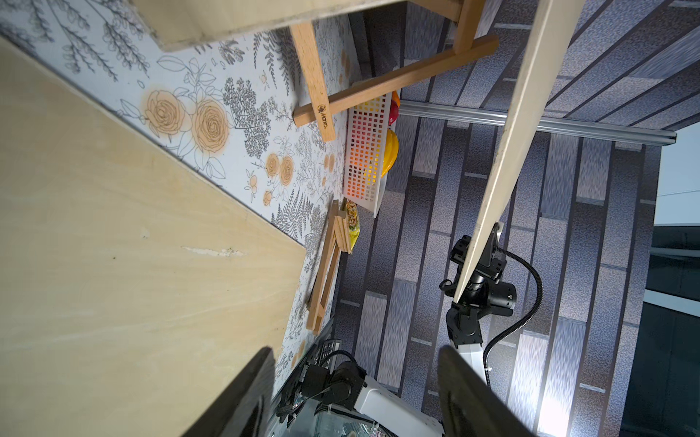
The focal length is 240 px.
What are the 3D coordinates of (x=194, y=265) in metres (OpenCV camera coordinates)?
(-0.130, 0.037, 0.200)

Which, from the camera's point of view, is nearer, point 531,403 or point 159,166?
point 159,166

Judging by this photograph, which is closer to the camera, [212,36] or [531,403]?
[212,36]

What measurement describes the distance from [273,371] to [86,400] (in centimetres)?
13.0

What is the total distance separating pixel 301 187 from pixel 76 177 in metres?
0.299

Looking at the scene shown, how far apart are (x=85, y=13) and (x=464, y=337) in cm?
63.8

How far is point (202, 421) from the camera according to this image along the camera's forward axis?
63 mm

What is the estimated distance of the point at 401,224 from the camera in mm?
879

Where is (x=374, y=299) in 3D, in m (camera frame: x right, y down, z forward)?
(0.076, 0.277, 0.884)

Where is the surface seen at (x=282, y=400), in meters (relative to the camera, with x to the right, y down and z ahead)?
(-0.142, 0.344, 0.492)

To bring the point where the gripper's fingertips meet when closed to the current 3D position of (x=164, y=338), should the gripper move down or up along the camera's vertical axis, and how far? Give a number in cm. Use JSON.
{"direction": "down", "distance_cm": 3.5}

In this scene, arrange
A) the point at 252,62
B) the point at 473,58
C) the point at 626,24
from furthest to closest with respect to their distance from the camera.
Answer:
1. the point at 626,24
2. the point at 473,58
3. the point at 252,62

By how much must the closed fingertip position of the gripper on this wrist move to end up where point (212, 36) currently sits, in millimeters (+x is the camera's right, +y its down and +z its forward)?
(-63, -126, 14)

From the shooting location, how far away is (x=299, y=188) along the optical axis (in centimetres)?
40.6

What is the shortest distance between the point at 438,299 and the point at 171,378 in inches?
31.39

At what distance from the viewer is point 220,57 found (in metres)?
0.203

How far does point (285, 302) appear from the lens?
1.315 feet

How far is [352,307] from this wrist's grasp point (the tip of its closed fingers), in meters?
0.841

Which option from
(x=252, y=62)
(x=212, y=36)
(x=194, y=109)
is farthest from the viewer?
(x=252, y=62)

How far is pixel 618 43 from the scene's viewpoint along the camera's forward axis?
0.495m

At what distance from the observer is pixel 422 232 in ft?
2.840

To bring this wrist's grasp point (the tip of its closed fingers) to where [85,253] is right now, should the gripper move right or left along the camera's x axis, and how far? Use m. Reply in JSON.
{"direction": "left", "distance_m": 0.139}

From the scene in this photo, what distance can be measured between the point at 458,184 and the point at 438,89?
0.299 metres

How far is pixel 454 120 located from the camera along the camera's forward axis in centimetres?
86.4

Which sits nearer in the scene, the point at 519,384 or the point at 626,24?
the point at 626,24

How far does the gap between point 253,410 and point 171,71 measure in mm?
196

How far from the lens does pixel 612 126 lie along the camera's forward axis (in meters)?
0.758
